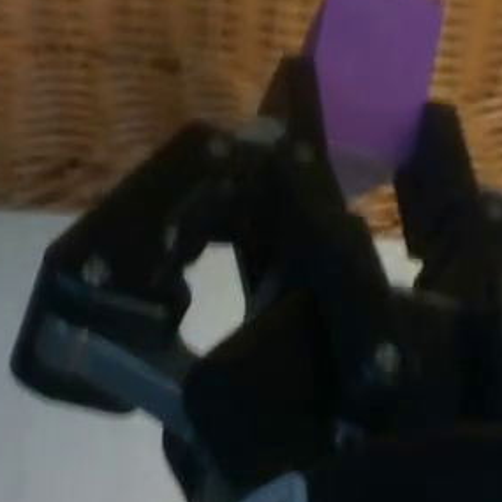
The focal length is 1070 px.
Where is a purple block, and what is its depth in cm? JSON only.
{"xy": [383, 74], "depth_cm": 22.1}
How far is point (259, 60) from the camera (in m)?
0.345
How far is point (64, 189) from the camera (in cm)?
30.7
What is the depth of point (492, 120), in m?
0.353
